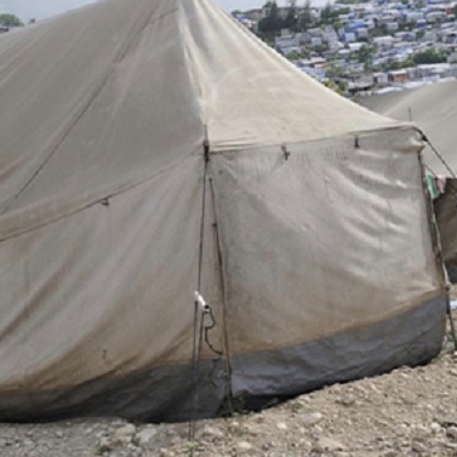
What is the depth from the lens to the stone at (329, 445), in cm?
459.8
